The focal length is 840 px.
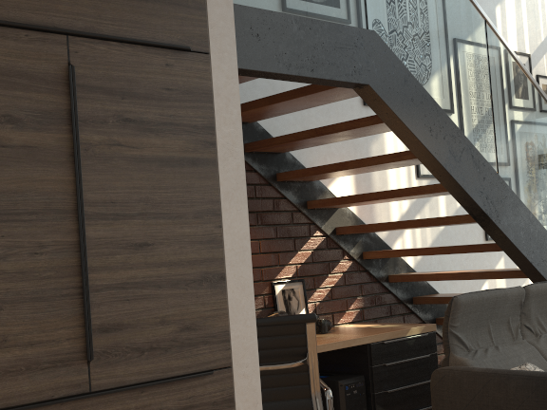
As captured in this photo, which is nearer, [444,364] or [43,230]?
[43,230]

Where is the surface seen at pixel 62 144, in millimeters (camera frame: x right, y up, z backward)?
(-668, 191, -2639)

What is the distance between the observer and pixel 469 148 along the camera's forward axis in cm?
453

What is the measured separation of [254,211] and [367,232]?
1003 mm

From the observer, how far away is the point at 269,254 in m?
5.10

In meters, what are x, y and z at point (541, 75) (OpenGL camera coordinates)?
(2.35, 1.14, -7.57)

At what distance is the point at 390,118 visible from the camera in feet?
13.6

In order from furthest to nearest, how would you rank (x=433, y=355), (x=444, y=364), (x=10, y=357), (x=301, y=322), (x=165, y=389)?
(x=433, y=355) > (x=444, y=364) > (x=301, y=322) > (x=165, y=389) > (x=10, y=357)

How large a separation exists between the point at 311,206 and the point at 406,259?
1.07 metres

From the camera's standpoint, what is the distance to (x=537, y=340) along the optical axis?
4542 millimetres

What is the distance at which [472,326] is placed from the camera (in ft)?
13.8

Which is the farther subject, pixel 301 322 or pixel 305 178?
pixel 305 178

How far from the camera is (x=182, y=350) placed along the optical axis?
2892mm

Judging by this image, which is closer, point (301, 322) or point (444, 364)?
point (301, 322)

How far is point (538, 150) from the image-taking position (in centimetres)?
512

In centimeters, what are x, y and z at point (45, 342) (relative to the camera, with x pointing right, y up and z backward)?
(-70, -42, -253)

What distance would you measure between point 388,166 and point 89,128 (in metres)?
2.40

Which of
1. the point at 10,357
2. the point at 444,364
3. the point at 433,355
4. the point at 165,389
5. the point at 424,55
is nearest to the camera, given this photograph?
the point at 10,357

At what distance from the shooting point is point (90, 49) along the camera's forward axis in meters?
2.75

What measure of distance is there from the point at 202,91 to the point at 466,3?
222 cm

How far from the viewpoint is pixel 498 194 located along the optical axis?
4.68 m

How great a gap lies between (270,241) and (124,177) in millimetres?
2396

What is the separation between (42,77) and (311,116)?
119 inches
